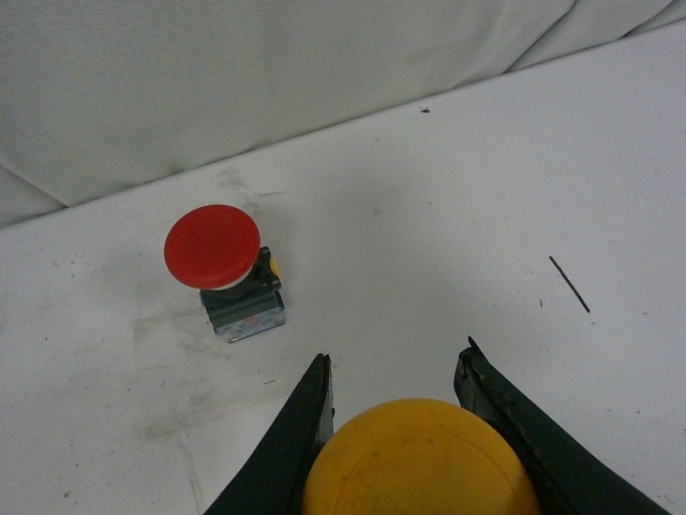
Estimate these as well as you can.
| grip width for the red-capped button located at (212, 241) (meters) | 0.038 |
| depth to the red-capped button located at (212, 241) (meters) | 0.170 |
